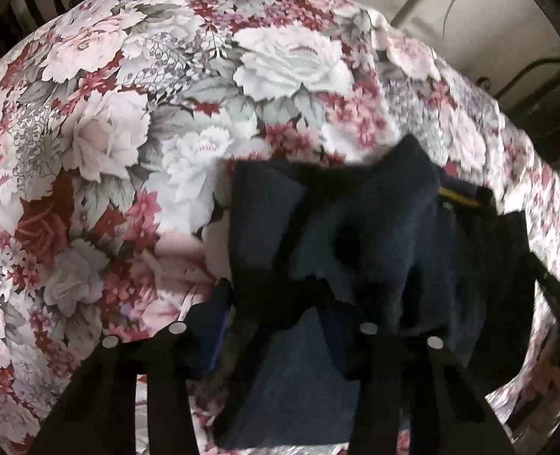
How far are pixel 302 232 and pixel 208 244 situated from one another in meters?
0.056

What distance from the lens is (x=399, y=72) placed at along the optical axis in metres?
0.164

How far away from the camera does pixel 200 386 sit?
4.59 inches

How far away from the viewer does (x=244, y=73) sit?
14.3 cm

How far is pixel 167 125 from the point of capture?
12.7 cm

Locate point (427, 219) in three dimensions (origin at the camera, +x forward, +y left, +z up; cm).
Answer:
(14.5, -10.9, 0.6)

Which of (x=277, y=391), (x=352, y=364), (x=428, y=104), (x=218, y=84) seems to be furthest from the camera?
(x=428, y=104)

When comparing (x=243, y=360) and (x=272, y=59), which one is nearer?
(x=243, y=360)

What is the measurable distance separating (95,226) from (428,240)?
22.8 centimetres

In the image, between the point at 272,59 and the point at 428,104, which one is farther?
the point at 428,104

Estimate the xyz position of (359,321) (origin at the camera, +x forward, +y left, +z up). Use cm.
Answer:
(7.8, -3.0, -3.5)

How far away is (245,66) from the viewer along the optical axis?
0.466 ft

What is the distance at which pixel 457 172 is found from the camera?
180 mm

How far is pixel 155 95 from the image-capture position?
126 millimetres

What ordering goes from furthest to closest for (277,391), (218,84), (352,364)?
(218,84) > (277,391) > (352,364)

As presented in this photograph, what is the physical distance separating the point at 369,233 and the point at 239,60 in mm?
153

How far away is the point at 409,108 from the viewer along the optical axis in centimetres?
16.7

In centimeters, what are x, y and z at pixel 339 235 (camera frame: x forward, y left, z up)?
(12.5, -3.3, -0.4)

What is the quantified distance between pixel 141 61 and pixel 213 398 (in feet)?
0.821

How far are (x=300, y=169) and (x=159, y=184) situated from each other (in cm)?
8.8

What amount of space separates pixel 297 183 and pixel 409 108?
14.5cm

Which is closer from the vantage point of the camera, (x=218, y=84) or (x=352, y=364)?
(x=352, y=364)

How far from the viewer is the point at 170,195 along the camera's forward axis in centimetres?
12.7
